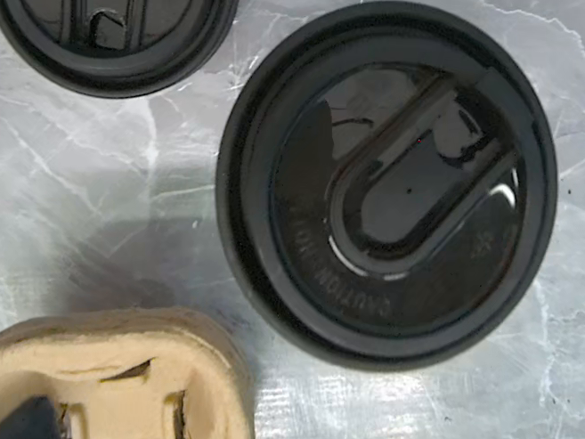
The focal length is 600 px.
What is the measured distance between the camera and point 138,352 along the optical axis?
21.7cm

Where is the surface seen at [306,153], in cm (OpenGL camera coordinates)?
(0.4, 1.5, -14.2)

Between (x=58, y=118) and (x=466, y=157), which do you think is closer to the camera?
(x=466, y=157)

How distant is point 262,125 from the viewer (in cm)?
14.4

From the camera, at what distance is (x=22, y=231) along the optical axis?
270mm

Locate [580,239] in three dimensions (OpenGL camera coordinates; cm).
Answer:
(13.5, -0.8, -27.5)

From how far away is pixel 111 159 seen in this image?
263mm

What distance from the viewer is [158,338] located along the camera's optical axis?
216mm

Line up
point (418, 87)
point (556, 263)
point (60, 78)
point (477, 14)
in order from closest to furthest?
point (418, 87)
point (60, 78)
point (477, 14)
point (556, 263)

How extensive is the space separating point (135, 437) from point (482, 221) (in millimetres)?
184

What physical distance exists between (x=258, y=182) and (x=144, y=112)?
0.434 feet

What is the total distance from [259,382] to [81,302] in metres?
0.08

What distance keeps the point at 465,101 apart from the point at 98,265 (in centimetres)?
18.8

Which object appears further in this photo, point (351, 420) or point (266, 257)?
point (351, 420)

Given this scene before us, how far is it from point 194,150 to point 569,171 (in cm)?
17.0

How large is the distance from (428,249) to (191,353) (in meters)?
0.10

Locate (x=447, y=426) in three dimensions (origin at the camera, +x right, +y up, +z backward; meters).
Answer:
(0.073, -0.085, -0.293)

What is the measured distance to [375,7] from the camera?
0.14 meters

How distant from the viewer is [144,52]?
213 millimetres

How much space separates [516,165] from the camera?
0.14 meters

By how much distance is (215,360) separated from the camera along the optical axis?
0.22 metres

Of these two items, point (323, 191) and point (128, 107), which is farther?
point (128, 107)

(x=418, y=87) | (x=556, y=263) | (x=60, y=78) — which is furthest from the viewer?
(x=556, y=263)
